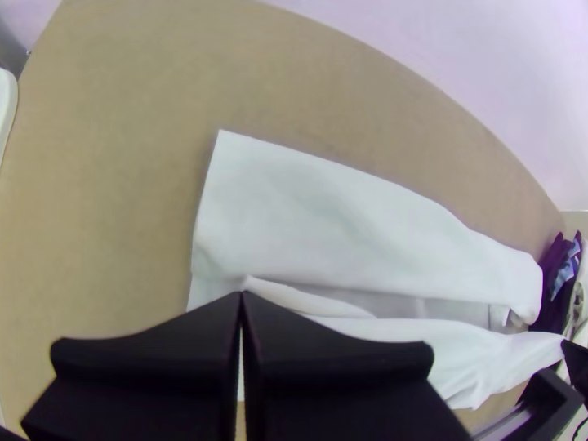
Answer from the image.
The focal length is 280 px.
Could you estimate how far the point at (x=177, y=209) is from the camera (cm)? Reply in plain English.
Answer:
The point at (x=177, y=209) is at a depth of 20.2 cm.
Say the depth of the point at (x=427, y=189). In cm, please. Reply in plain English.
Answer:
From where the picture was taken, the point at (x=427, y=189) is about 29.2 cm away.
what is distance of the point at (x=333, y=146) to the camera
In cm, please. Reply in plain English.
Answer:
Measured from the camera, the point at (x=333, y=146) is 24.9 cm away.
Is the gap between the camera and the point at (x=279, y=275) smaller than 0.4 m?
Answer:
yes
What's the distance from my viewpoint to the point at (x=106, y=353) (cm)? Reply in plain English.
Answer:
The point at (x=106, y=353) lies at roughly 3.4 cm from the camera.
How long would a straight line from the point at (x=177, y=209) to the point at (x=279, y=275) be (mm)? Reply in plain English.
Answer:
Measured point to point, the point at (x=177, y=209) and the point at (x=279, y=275) are 93 mm apart.
